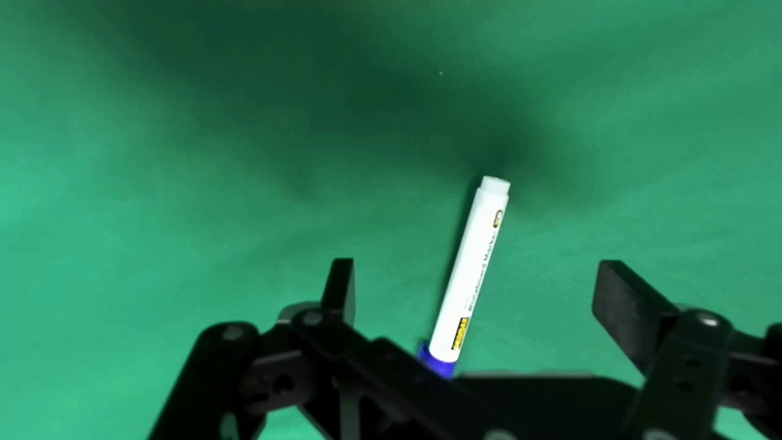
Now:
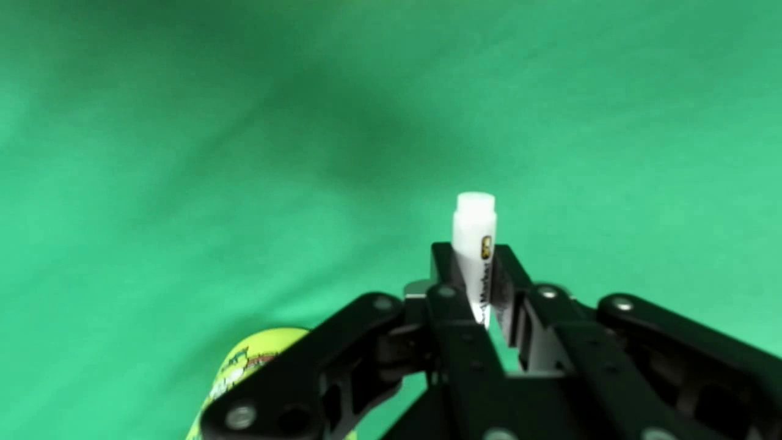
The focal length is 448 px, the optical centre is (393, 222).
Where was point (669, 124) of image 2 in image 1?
hidden
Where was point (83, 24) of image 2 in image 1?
[132, 135]
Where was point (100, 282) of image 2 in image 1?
[84, 366]
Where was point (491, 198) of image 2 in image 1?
moved
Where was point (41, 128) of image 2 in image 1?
[65, 216]
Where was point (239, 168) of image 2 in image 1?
[250, 294]
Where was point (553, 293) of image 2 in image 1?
on the gripper
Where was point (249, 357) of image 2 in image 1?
out of view
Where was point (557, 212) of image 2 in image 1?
hidden
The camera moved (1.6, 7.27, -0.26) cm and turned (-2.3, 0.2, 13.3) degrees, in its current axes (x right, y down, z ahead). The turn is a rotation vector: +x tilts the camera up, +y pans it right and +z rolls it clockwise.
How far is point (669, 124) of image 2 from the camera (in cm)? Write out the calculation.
Same point in image 1: hidden, so can't triangulate
Estimated depth ≈ 25.0 cm
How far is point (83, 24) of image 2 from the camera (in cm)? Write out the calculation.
Same point in image 1: (132, 135)
Lens distortion: small
With the camera's turn undone = (132, 135) rotated by (2.3, -0.2, -13.3) degrees = (113, 179)
Parallax in y = 179 - 24 = 155 px
Pixels from centre = 179 - 222 = -43 px
Depth = (focal length × move down - pixels from centre × move ahead) / parallax = (448 × 7.27 - (-43) × (-0.26)) / 155 = (3256.96 - 11.18) / 155 = 3245.78 / 155 = 20.9 cm
